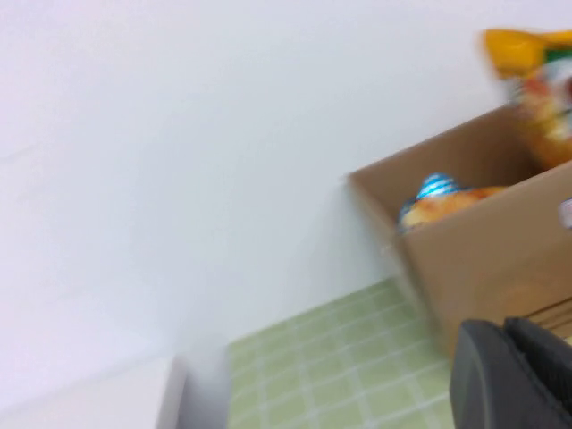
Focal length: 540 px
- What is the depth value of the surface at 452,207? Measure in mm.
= 557
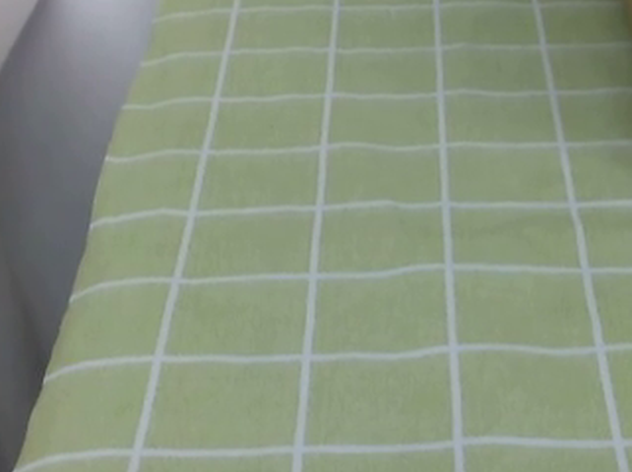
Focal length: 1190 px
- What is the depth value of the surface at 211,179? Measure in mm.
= 464
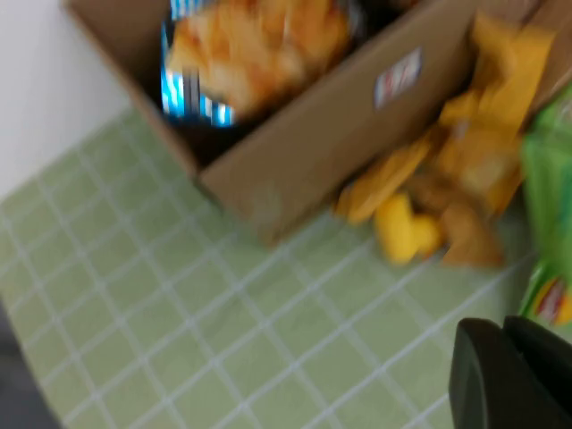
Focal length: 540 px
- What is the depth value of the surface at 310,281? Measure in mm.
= 421
